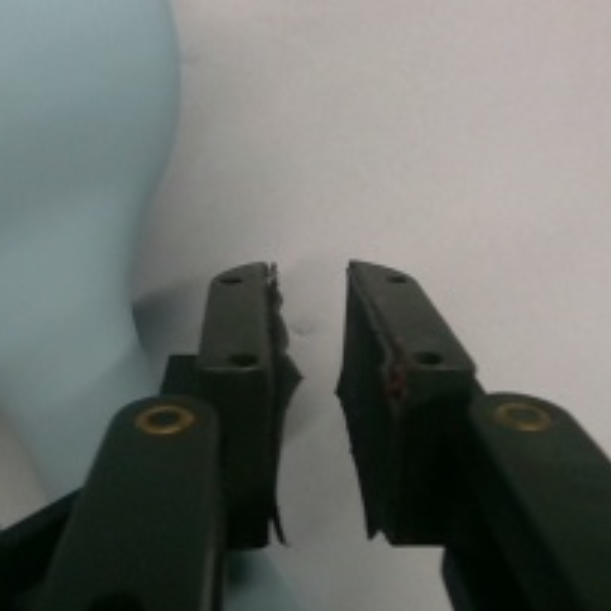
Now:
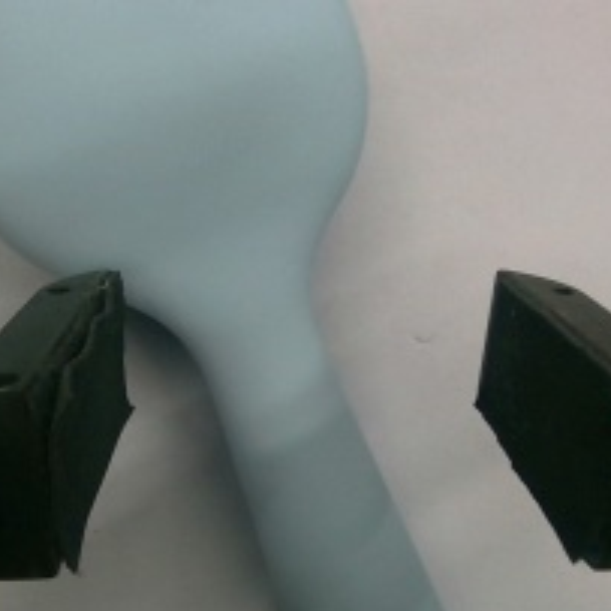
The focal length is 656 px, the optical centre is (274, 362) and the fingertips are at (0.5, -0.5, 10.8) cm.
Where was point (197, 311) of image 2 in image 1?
out of view
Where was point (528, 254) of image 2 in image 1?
[427, 231]
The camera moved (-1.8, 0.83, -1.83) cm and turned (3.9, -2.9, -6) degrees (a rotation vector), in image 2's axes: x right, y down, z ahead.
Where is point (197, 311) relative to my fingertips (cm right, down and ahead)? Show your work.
Match in image 1: out of view, so can't triangulate
Depth by eye ≈ 10.1 cm
Right of the camera = (x - centre x) * depth / focal length = (197 - 274) * 10.1 / 656 = -1.2 cm
Down from the camera = (y - centre y) * depth / focal length = (311 - 362) * 10.1 / 656 = -0.8 cm
Offset = (right, down, depth) - fingertips = (-1.2, -0.8, 10.1) - (0.5, -0.5, 10.8) = (-1.7, -0.3, -0.7) cm
Between the fingers? yes
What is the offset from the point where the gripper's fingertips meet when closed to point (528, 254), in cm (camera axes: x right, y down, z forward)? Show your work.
Match in image 1: (427, 231)
Lens distortion: small
Corrected for the turn = (427, 231) rotated by (-3.9, 2.9, 6) degrees = (471, 294)
Disparity in x = 471 - 528 = -57 px
Pixels from centre = 471 - 274 = 197 px
Depth = (focal length * move right - pixels from centre * move ahead) / disparity = (656 * (-1.8) - 197 * (-1.83)) / (-57) = (-1180.8 - (-360.51)) / (-57) = -820.29 / (-57) = 14.4 cm
Right of the camera = (x - centre x) * depth / focal length = (528 - 274) * 14.4 / 656 = 5.6 cm
Down from the camera = (y - centre y) * depth / focal length = (254 - 362) * 14.4 / 656 = -2.4 cm
Offset = (right, down, depth) - fingertips = (5.6, -2.4, 14.4) - (0.5, -0.5, 10.8) = (5.1, -1.9, 3.6) cm
Between the fingers? no
